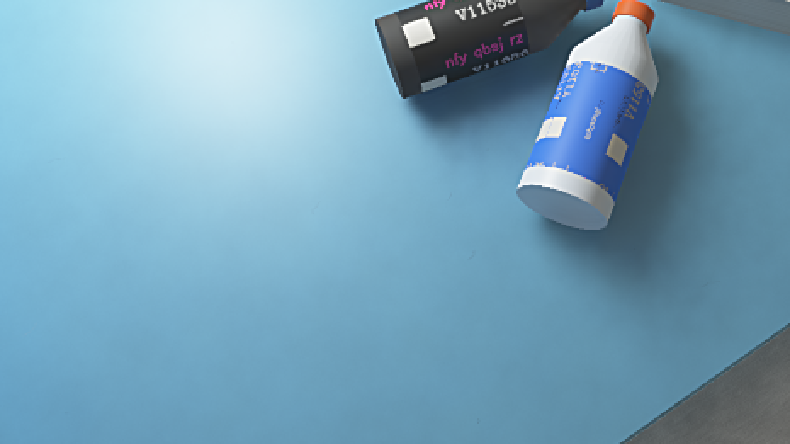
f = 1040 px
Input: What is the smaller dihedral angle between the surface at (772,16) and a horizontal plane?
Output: 90°
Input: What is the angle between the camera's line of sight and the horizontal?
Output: 71°
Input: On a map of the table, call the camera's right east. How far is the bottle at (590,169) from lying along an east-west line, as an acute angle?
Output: 67°
